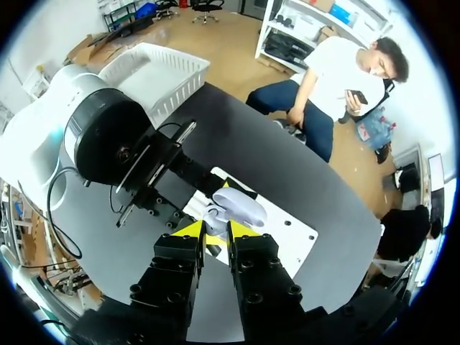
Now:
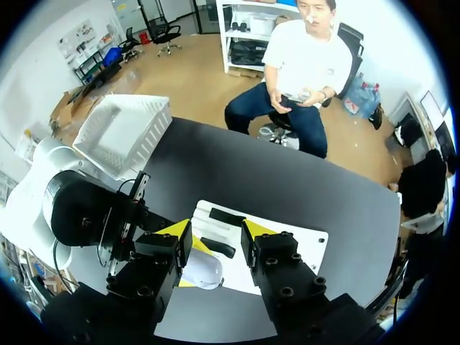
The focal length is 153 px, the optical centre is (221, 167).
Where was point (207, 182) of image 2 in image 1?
[225, 151]
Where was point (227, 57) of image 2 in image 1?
[262, 44]
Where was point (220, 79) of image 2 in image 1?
[248, 63]
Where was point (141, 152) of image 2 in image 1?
[168, 105]
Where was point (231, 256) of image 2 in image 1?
hidden
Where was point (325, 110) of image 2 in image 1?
[339, 126]
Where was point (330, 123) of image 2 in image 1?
[339, 139]
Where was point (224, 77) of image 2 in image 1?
[252, 62]
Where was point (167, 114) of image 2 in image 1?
[201, 77]
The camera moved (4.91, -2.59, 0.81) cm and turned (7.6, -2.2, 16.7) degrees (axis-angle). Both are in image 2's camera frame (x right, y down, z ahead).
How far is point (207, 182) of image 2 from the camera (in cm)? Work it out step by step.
Same point in image 1: (225, 151)
Lens distortion: small
Corrected for the turn = (225, 151) rotated by (-7.6, 2.2, -16.7) degrees = (229, 170)
Shift in x = 229 − 207 = 22 px
Pixels from centre = 229 − 221 = 8 px
Depth = (focal length × move right − pixels from centre × move ahead) ÷ shift = (153 × 4.91 − 8 × 0.81) ÷ 22 = (751.23 − 6.48) ÷ 22 = 744.75 ÷ 22 = 33.9 cm
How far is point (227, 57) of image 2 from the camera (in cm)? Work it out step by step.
Same point in image 1: (262, 44)
Lens distortion: too large to triangulate
Depth ≈ 148.3 cm
